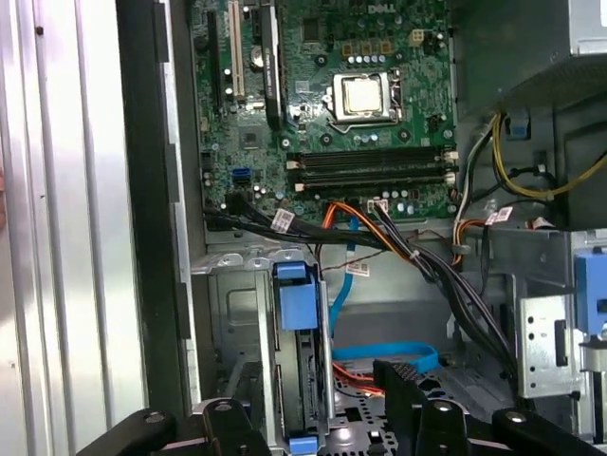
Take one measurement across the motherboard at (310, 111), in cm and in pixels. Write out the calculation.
Real size ≈ 24.6 cm
Edge pixels: (198, 111), (452, 111)
Size in the image = 452 - 198 = 254 px
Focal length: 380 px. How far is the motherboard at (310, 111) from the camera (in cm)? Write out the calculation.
Distance = focal length · real size / size in the image = 380 · 24.6 / 254 = 36.8 cm
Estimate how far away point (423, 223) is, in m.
0.376
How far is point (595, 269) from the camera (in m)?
0.216
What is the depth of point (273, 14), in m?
0.287
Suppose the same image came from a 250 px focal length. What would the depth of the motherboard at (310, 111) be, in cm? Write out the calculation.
Distance = focal length · real size / size in the image = 250 · 24.6 / 254 = 24.2 cm
